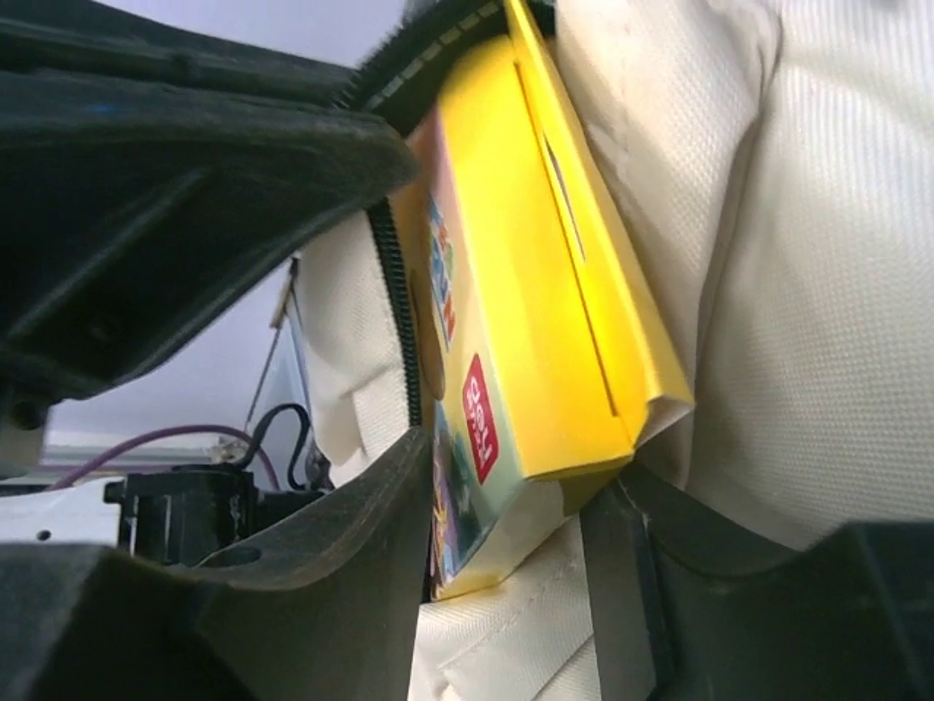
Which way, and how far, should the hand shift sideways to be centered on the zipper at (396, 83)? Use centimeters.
Roughly 1.4 cm left for the zipper at (396, 83).
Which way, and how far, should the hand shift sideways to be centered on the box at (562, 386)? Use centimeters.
Roughly 1.5 cm right for the box at (562, 386).
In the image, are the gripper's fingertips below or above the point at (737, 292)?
In the image, the gripper's fingertips are below the point at (737, 292).
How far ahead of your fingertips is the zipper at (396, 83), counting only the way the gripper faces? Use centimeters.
The zipper at (396, 83): 3.1 cm.
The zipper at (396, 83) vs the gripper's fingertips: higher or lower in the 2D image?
The zipper at (396, 83) is higher in the 2D image.
